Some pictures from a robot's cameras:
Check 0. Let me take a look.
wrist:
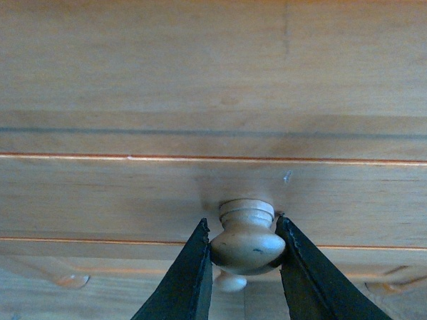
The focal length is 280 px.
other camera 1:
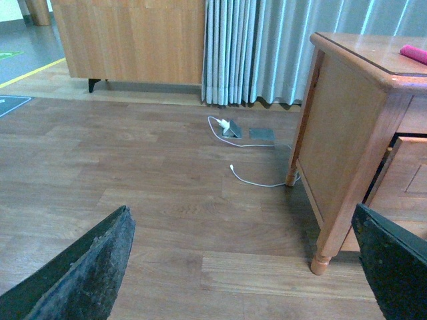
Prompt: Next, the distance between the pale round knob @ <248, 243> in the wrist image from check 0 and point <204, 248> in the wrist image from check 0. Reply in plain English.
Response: Roughly 12 mm.

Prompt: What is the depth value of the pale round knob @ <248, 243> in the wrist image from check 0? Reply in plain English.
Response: Around 79 mm.

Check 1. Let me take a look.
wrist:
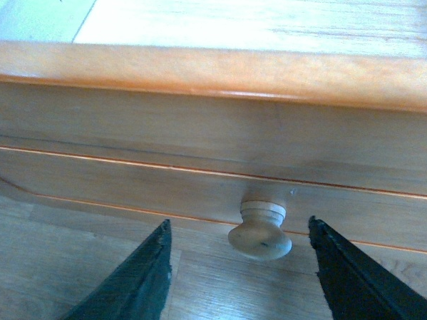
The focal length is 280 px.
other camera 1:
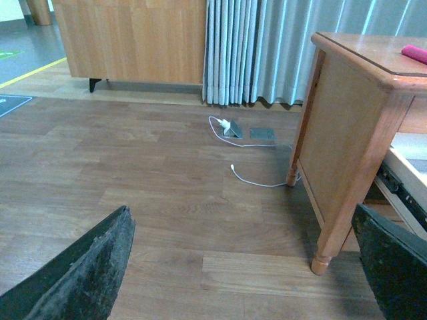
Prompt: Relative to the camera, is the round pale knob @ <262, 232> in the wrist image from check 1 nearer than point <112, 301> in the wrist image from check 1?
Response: no

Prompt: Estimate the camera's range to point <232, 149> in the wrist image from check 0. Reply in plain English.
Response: About 66 mm.

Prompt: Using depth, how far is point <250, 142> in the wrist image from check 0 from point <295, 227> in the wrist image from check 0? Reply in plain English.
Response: Estimated: 37 mm.

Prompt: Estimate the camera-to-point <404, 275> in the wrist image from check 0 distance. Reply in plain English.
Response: 187 mm from the camera.

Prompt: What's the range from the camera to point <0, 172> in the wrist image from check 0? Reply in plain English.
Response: 76 mm or so.

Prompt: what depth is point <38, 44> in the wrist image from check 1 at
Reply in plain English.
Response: Maybe 72 mm.

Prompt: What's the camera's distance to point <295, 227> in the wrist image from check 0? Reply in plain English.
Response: The camera is 86 mm from point <295, 227> in the wrist image from check 0.

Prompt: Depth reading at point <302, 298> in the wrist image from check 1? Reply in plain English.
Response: Its depth is about 397 mm.

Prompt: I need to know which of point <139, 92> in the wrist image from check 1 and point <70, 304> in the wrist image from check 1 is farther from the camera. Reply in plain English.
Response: Point <70, 304> in the wrist image from check 1, it's more distant.

